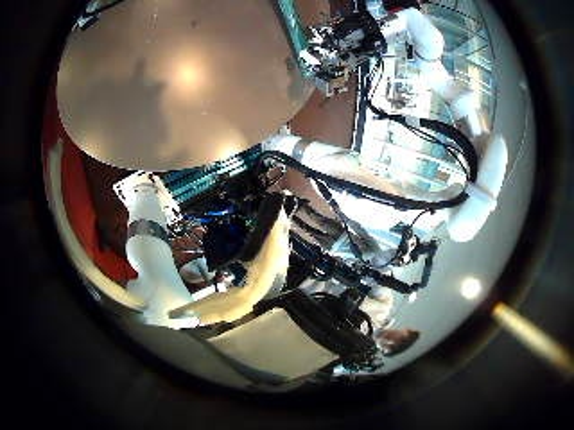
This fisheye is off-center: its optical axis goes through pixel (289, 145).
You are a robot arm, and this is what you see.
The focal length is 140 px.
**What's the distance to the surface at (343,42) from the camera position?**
roughly 25.9 cm

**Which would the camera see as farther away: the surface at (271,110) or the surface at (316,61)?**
the surface at (271,110)

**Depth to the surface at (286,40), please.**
roughly 32.1 cm

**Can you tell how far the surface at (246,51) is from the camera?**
roughly 26.3 cm

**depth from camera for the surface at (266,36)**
roughly 28.1 cm

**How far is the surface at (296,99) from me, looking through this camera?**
roughly 41.6 cm

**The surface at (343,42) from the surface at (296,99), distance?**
roughly 21.4 cm

